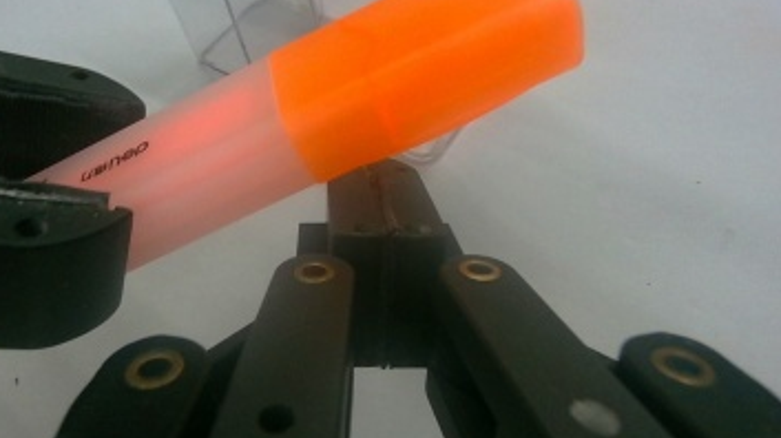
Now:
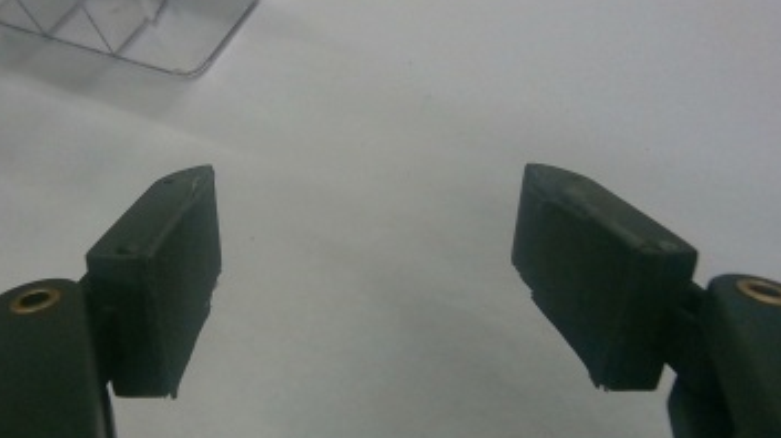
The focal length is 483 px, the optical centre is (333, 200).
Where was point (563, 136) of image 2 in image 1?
out of view
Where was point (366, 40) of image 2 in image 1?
[637, 145]
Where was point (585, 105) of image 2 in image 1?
out of view
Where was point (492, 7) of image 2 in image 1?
out of view
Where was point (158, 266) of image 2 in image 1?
on the gripper
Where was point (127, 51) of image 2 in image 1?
hidden
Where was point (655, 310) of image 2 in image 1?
on the gripper
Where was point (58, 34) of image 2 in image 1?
hidden
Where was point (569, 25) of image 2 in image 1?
out of view
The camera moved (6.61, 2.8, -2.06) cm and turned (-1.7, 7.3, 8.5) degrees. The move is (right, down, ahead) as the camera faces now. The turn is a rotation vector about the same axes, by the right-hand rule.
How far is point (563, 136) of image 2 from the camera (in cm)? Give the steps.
Match in image 1: out of view, so can't triangulate
Estimated depth ≈ 16.4 cm
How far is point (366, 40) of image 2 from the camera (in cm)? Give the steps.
Match in image 1: (637, 145)
Lens distortion: small
Without the rotation = (637, 145) rotated by (1.7, -7.3, -8.5) degrees = (547, 97)
Parallax in x = 547 - 366 = 181 px
Pixels from centre = 547 - 333 = 214 px
Depth = (focal length × move right - pixels from centre × move ahead) / parallax = (483 × 6.61 - 214 × (-2.06)) / 181 = (3192.63 - (-440.84)) / 181 = 3633.47 / 181 = 20.1 cm
